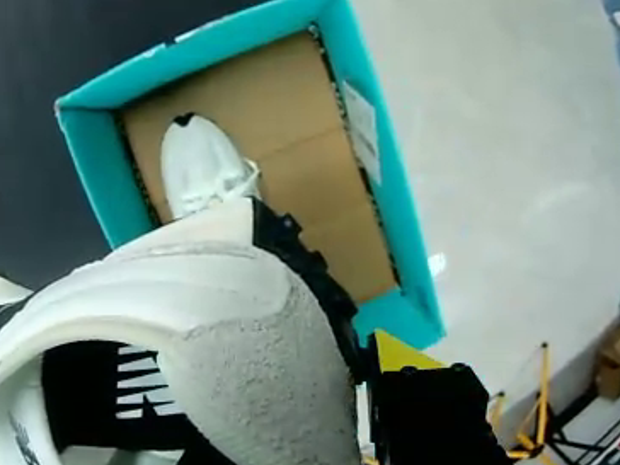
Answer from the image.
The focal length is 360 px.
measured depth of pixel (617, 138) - 1497 millimetres
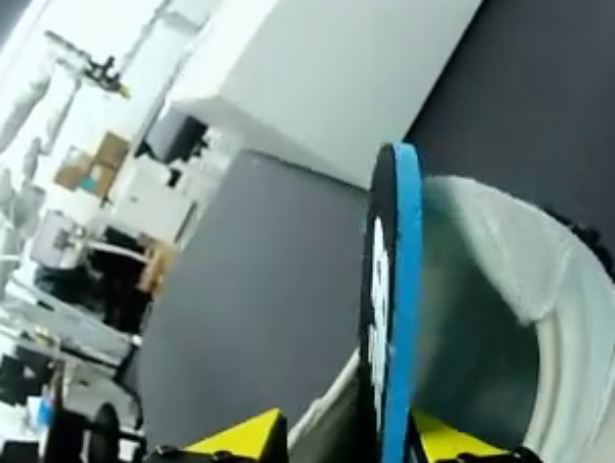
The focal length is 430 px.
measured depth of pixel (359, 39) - 283 millimetres
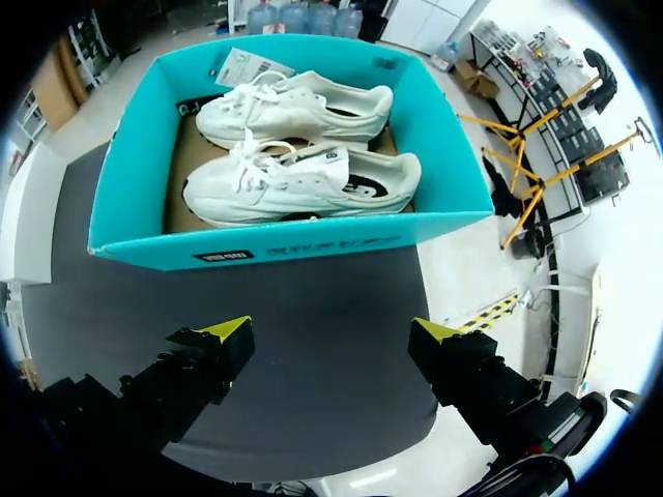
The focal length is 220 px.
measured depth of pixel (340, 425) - 251 millimetres
